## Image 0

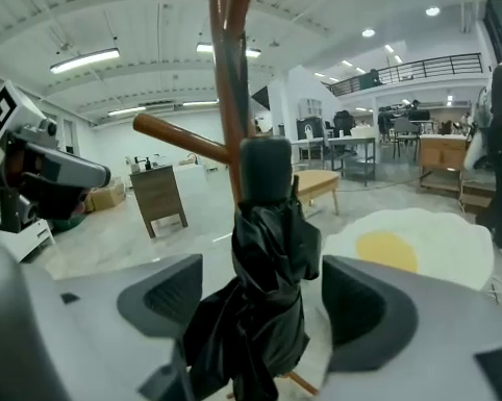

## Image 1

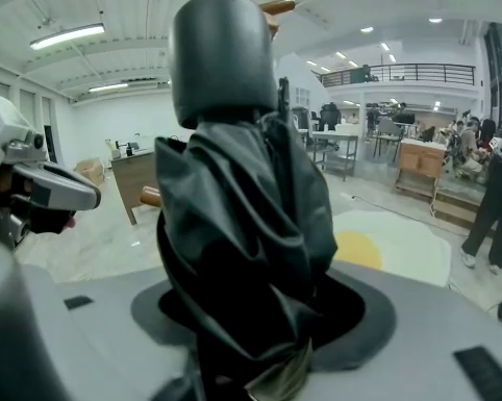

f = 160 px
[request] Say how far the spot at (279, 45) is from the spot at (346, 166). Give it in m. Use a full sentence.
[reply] The spot at (279, 45) and the spot at (346, 166) sit about 3.02 m from each other.
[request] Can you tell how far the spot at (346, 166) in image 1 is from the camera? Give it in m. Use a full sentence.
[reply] The distance from the camera to the spot at (346, 166) in image 1 is 2.25 m.
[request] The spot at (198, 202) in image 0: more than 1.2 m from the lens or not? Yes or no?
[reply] yes
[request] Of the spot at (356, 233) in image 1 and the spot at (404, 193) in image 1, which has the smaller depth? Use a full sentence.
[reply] Between the spot at (356, 233) in image 1 and the spot at (404, 193) in image 1, the one more in the foreground is the spot at (356, 233) in image 1.
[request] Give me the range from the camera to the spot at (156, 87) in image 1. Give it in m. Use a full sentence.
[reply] Along the camera's viewing axis, the spot at (156, 87) in image 1 is 3.94 m out.
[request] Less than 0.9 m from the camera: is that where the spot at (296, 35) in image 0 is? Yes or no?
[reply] no
